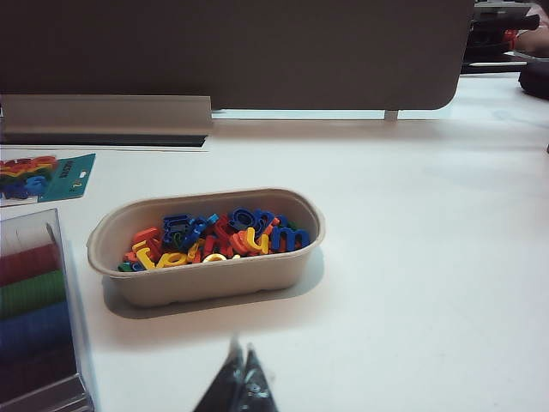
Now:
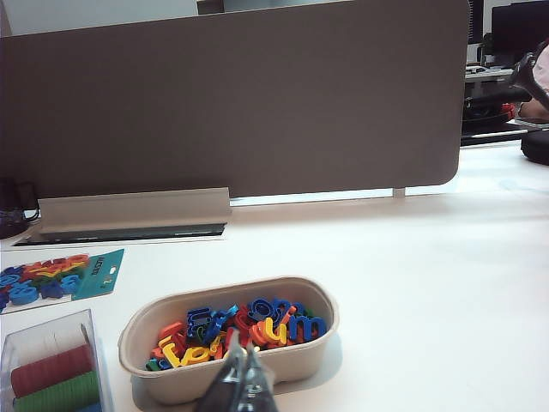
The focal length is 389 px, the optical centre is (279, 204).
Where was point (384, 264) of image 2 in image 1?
[371, 185]
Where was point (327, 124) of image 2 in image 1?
[323, 30]
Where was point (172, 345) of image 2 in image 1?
[147, 249]
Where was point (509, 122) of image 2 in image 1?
[508, 53]
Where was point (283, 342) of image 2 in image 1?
[265, 251]
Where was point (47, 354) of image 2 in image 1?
[9, 252]
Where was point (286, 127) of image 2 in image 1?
[277, 31]
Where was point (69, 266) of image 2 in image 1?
[35, 167]
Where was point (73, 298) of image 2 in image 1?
[39, 199]
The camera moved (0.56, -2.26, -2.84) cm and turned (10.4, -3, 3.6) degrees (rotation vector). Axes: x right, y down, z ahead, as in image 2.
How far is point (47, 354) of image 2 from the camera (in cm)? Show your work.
Same point in image 1: (9, 252)
Lens distortion: small
Without the rotation = (9, 252) rotated by (-10.4, 3, -3.6) degrees = (33, 340)
Shift in x = 33 - 47 = -14 px
Pixels from centre = 33 - 279 = -246 px
Depth = (focal length * move right - pixels from centre * move ahead) / shift = (389 * 0.56 - (-246) * (-2.84)) / (-14) = (217.84 - 698.64) / (-14) = -480.8 / (-14) = 34.3 cm
